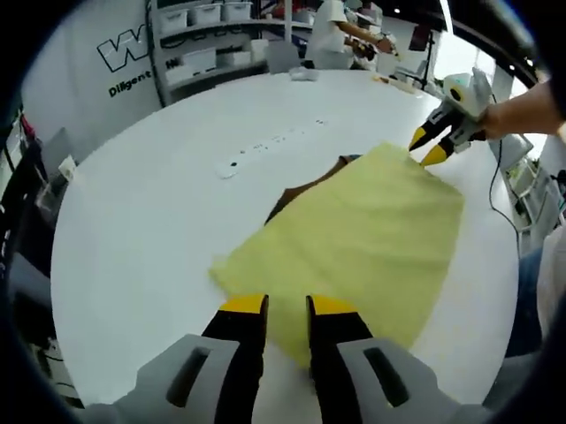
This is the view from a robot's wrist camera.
**Question:** How far into the scene is the surface at <297, 353>, counting from the camera (m)? Number only.
**Answer:** 0.13

**Question:** How far is the surface at <423, 87> from me, looking through this camera (m)? Number only.
**Answer:** 1.26

**Question:** Pick the farther one: the surface at <294, 277> or the surface at <278, 226>.
**Answer:** surface at <278, 226>

**Question:** How far is the surface at <423, 87> to the surface at <294, 277> (m)? Number only.
**Answer:** 2.28

